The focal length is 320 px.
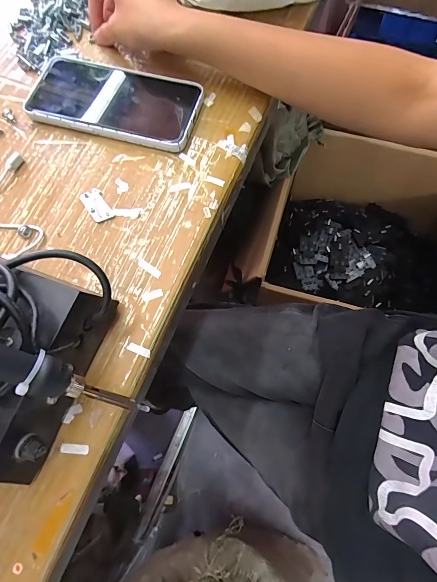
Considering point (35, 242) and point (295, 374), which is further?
point (295, 374)

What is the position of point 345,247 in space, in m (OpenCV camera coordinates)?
(0.340, -0.117, 0.870)

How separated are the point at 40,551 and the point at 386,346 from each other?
0.41 meters

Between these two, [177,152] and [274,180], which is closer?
[177,152]

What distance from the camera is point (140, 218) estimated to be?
28.9 centimetres

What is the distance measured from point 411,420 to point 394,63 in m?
0.32

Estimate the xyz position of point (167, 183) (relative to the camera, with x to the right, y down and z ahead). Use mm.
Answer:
(-48, -100, 301)

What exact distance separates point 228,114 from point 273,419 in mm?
380

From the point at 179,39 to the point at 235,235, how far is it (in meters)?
0.59

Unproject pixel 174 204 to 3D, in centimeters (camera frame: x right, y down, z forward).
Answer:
(-4.0, -7.9, 29.4)

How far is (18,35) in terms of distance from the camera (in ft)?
1.17

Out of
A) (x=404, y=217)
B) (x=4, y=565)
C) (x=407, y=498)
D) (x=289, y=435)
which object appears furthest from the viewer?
(x=404, y=217)

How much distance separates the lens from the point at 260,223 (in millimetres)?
844

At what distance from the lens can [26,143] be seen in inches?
12.55

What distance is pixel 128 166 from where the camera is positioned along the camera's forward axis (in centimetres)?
30.6

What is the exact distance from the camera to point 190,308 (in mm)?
530

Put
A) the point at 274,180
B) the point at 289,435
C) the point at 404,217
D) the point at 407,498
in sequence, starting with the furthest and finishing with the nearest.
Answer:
1. the point at 404,217
2. the point at 274,180
3. the point at 289,435
4. the point at 407,498

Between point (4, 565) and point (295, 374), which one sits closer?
point (4, 565)

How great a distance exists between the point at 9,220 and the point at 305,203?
2.942ft

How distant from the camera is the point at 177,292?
272 millimetres

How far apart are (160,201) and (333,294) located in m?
0.71

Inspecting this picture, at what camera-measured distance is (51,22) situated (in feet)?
1.17

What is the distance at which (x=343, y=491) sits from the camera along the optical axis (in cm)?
35.1
